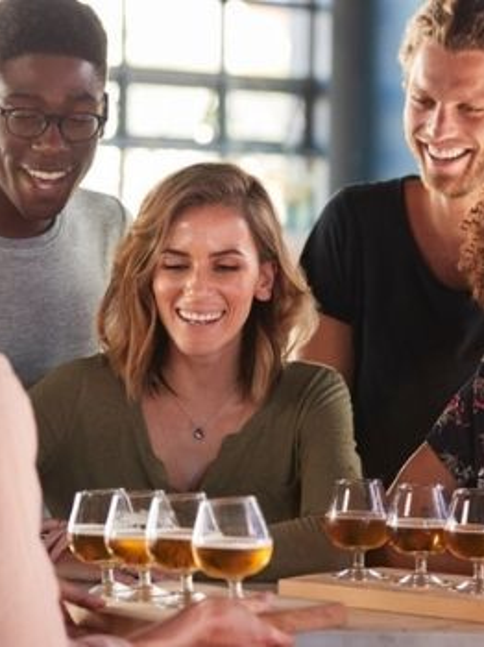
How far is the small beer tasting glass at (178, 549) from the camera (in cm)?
233.2
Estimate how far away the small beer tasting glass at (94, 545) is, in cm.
246.1
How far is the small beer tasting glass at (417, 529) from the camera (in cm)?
252.0
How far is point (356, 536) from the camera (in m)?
2.55
